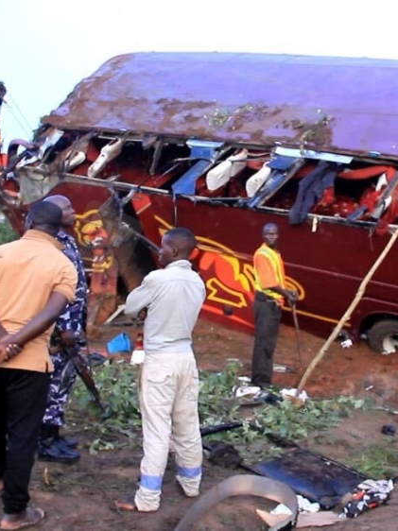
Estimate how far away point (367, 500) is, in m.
5.113
